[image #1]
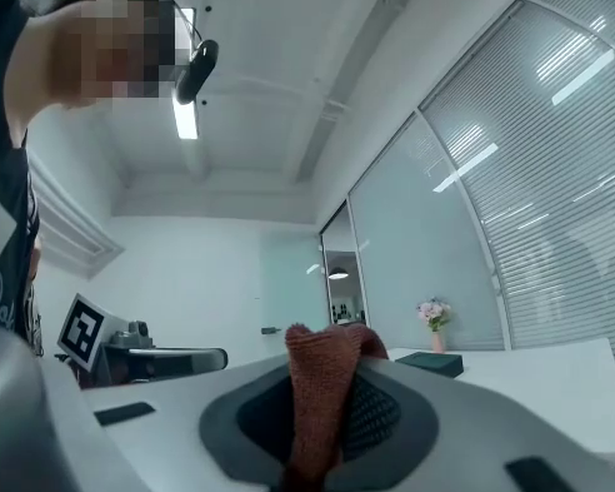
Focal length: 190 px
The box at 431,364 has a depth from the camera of 1.7 feet.
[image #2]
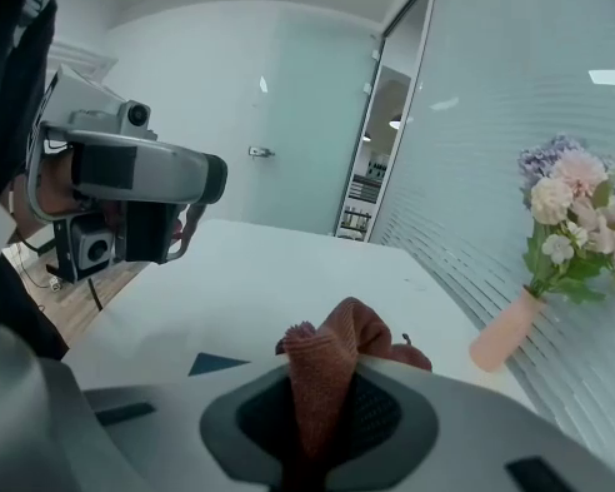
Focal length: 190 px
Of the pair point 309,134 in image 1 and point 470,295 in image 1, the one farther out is point 309,134 in image 1.
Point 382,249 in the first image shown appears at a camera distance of 5.0 feet.
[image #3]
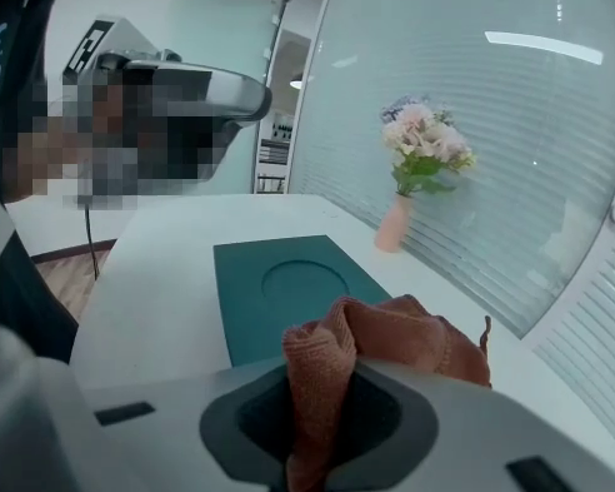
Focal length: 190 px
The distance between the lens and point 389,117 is 1.0 feet.
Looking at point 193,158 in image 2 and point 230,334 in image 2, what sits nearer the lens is point 193,158 in image 2.
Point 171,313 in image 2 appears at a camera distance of 0.7 feet.
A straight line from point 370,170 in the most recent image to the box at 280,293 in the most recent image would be 1.7 feet long.
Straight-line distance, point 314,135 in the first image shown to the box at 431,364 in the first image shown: 9.6 feet.
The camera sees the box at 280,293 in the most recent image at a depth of 0.5 feet.
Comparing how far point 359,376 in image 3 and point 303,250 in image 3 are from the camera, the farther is point 303,250 in image 3.
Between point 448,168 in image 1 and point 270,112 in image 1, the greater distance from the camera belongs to point 270,112 in image 1.
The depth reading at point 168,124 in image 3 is 0.4 feet.
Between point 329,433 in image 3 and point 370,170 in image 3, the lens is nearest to point 329,433 in image 3.
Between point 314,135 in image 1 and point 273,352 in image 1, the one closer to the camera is point 273,352 in image 1.
